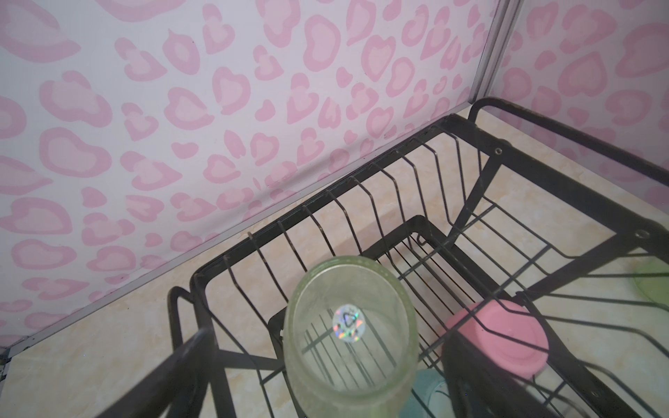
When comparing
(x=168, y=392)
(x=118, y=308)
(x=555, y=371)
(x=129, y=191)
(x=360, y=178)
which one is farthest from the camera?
(x=118, y=308)

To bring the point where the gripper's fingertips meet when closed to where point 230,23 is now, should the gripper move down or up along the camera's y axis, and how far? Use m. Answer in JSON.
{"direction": "up", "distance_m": 0.284}

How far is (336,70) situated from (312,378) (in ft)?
1.449

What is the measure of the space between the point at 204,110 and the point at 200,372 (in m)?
0.372

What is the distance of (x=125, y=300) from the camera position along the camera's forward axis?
0.464 meters

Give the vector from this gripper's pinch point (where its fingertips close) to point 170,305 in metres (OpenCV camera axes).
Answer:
(-0.089, 0.001, 0.041)

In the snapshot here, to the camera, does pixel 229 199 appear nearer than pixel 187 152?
No

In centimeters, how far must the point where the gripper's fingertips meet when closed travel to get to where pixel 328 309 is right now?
1.3

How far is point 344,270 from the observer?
0.104 metres

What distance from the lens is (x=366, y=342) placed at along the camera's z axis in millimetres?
87

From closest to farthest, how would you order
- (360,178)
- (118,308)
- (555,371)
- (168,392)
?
1. (168,392)
2. (360,178)
3. (555,371)
4. (118,308)

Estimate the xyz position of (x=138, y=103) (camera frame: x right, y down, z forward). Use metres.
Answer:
(-0.259, -0.136, 0.323)

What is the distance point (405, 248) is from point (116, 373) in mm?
527

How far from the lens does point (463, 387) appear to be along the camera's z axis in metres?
0.081

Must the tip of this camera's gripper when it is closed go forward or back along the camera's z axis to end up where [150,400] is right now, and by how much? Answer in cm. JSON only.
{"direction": "back", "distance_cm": 3.2}

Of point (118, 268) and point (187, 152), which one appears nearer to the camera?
point (187, 152)

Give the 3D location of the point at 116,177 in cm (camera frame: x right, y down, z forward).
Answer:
(-32.8, -4.7, 36.7)

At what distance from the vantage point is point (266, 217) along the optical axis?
52.1cm

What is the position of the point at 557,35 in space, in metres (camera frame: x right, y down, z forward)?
(0.444, -0.311, 0.446)

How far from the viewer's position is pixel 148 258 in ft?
1.605

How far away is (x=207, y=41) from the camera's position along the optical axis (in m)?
0.315

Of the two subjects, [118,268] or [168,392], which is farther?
[118,268]

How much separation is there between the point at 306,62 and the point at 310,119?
0.094 meters

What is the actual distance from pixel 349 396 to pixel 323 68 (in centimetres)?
43.5

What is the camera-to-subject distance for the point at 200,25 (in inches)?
11.89

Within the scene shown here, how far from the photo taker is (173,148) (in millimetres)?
379

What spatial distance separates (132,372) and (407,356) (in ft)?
1.656
